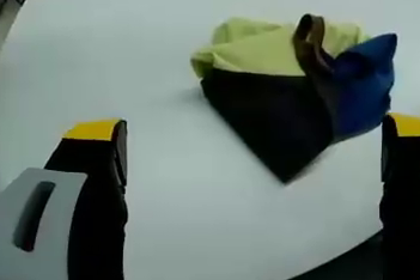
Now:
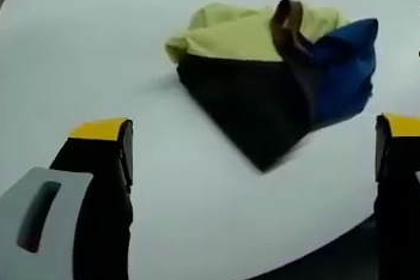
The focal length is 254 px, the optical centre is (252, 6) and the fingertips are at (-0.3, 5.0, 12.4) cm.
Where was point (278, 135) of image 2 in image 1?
[300, 148]
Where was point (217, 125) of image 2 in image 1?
[240, 138]
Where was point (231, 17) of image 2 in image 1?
[254, 31]
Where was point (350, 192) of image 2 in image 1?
[366, 203]
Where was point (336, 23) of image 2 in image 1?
[357, 38]
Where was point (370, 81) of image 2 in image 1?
[388, 95]
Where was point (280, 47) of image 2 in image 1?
[303, 62]
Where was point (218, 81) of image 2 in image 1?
[243, 95]
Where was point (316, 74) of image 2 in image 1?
[337, 89]
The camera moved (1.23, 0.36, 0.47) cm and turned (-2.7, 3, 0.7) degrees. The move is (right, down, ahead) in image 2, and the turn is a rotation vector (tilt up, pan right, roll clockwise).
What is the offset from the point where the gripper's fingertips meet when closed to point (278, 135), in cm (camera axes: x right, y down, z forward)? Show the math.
Match in image 1: (300, 148)
Lens distortion: too large to triangulate
Estimated depth ≈ 22.1 cm
Right of the camera ≈ 2.5 cm
Down from the camera ≈ 12.3 cm
Offset = (right, down, depth) − fingertips = (2.5, 12.3, 22.1) − (-0.3, 5.0, 12.4) = (2.8, 7.3, 9.7) cm
Between the fingers? no
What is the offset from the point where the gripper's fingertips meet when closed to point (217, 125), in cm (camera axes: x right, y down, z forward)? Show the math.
Match in image 1: (240, 138)
Lens distortion: too large to triangulate
Estimated depth ≈ 23.8 cm
Right of the camera ≈ -3.6 cm
Down from the camera ≈ 12.1 cm
Offset = (right, down, depth) − fingertips = (-3.6, 12.1, 23.8) − (-0.3, 5.0, 12.4) = (-3.3, 7.1, 11.4) cm
Between the fingers? no
